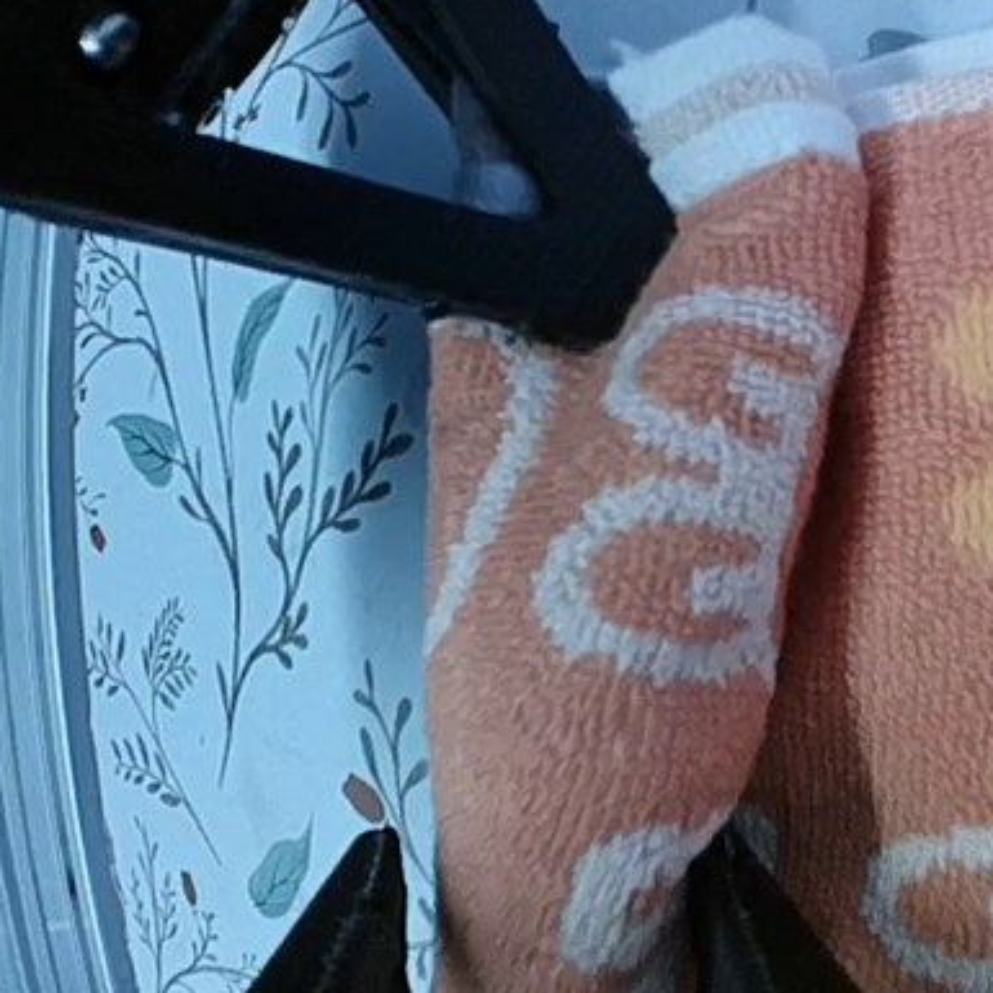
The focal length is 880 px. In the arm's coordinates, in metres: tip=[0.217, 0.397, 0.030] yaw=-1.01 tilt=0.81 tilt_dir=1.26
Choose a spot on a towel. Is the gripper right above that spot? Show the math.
Towel: at (922, 560)
Where the gripper would land: (544, 863)
Gap right in the picture ≈ 0.040 m
Gap up in the picture ≈ 0.034 m
Picture right, in the arm's axes = (cos(yaw), sin(yaw)) = (cos(-1.01), sin(-1.01)) = (0.532, -0.847)
Picture up, in the arm's axes = (-sin(yaw), cos(yaw)) = (0.847, 0.532)
Move = gap right · picture right + gap up · picture up = 0.040 · (0.532, -0.847) + 0.034 · (0.847, 0.532) = (0.050, -0.016) m
New position = tip + move = (0.217, 0.397) + (0.050, -0.016) = (0.267, 0.381) m
Distance to move = √(0.050² + (-0.016)²) = 0.052 m
Lined up (within 0.02 m)? 0.052 ≥ 0.02, so no
